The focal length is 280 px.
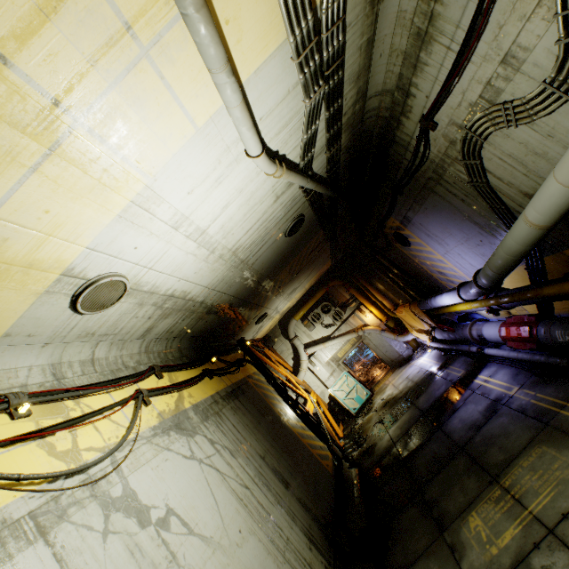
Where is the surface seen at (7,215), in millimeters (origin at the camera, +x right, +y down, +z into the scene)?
(-2641, -657, 2713)

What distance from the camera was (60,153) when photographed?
2.67 m

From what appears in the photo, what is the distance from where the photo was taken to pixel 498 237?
7.21 metres

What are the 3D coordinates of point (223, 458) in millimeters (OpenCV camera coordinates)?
(-1291, 3685, 6031)

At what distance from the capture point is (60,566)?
2.83 m

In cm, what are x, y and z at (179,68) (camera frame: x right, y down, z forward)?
(-108, -222, 291)

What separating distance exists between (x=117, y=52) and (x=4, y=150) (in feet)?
4.13

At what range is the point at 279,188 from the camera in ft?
20.4

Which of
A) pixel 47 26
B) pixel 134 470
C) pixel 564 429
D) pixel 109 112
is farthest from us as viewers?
pixel 564 429

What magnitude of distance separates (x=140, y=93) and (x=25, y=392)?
4.05 meters

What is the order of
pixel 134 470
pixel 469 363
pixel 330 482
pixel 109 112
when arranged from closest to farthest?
pixel 109 112 → pixel 134 470 → pixel 330 482 → pixel 469 363

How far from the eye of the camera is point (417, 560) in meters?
5.62

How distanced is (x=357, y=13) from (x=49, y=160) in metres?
4.64

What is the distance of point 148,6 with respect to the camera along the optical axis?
93.8 inches

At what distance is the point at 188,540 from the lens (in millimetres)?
4023

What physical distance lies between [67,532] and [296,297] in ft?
48.5

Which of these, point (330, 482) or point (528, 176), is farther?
point (330, 482)

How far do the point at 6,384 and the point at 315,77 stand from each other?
614cm

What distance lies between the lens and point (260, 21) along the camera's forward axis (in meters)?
3.21

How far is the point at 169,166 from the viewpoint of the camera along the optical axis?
12.1 ft

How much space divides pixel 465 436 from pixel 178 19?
9.70 meters

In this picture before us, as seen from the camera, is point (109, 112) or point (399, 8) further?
point (399, 8)

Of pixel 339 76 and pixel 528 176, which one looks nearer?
pixel 339 76
